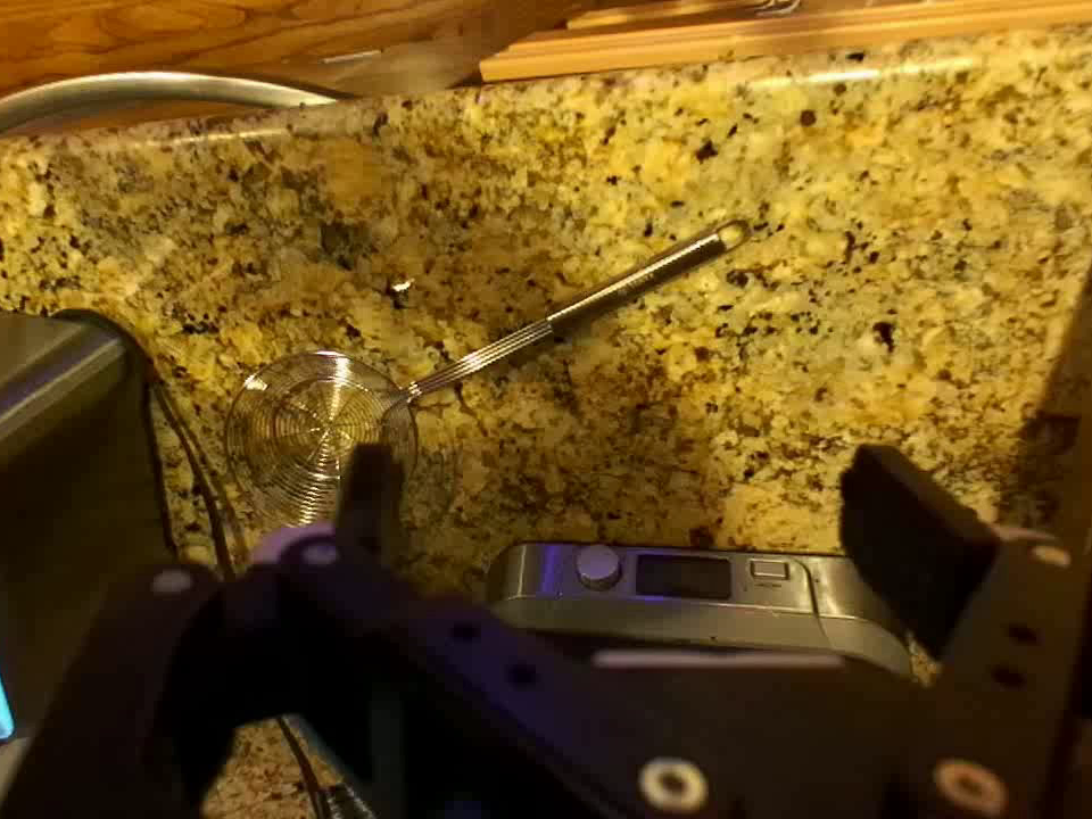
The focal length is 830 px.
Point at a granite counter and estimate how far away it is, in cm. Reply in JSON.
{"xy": [873, 171], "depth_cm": 48.1}
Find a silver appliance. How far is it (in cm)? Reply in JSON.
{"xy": [679, 592], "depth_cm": 58.2}
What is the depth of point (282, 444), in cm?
67.6
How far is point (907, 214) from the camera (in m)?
0.49
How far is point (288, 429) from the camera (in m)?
0.67
